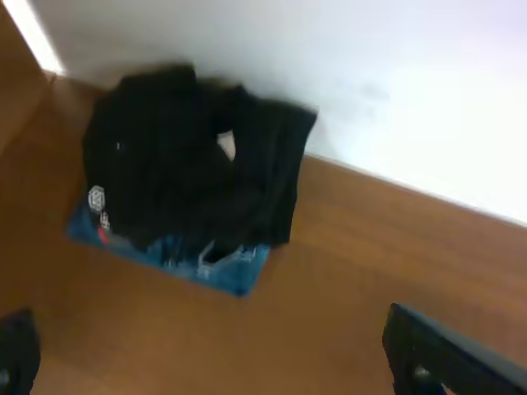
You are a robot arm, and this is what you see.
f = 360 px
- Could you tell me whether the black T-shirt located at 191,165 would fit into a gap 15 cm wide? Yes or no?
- no
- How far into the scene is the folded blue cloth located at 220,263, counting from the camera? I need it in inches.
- That's 18.2 in.
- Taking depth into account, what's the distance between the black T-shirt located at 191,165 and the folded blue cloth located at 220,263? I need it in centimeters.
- Roughly 13.8 cm.
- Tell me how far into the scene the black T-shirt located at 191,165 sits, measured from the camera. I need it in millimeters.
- About 408 mm.
